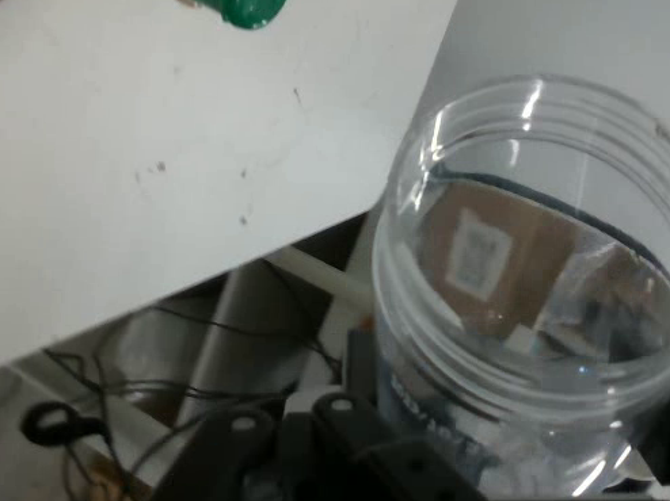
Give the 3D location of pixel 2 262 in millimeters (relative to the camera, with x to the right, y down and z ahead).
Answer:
(-165, 6, 419)

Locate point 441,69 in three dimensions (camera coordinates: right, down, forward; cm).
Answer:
(15.7, -26.7, 121.1)

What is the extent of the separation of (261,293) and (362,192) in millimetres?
768

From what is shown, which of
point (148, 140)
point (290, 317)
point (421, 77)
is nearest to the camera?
point (148, 140)

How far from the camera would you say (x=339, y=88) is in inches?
26.03

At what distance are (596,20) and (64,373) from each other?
0.788m

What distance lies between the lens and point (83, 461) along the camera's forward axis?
5.962ft

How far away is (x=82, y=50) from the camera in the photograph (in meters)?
0.397

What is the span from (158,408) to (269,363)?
25.5cm

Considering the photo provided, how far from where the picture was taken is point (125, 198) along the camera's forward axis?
48.3 centimetres

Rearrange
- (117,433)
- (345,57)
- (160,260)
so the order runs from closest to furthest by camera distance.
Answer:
(160,260)
(345,57)
(117,433)

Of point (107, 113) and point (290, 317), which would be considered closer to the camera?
point (107, 113)

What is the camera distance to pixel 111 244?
494mm

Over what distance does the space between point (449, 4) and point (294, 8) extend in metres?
0.283

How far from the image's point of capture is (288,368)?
74.31 inches

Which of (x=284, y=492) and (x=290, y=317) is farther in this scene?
(x=290, y=317)

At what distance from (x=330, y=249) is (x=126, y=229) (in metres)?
1.069

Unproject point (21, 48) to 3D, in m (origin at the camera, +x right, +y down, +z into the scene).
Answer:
(-0.135, -0.088, 0.366)

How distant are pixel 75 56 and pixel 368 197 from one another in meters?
0.473

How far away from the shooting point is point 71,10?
0.381 m

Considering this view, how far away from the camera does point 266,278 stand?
154.6 cm

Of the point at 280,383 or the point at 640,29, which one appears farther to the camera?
the point at 280,383

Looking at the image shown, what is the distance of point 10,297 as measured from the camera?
1.436ft
